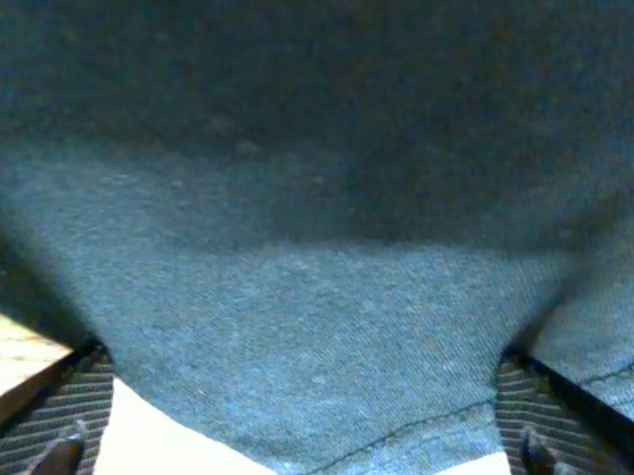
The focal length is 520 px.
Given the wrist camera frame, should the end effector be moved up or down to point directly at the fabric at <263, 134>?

Up.

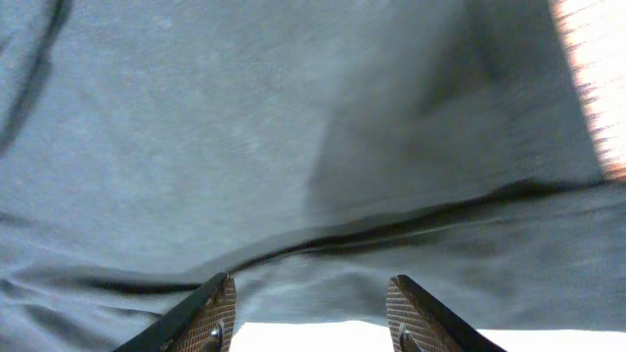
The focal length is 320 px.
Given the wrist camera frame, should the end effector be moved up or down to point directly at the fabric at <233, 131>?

Up.

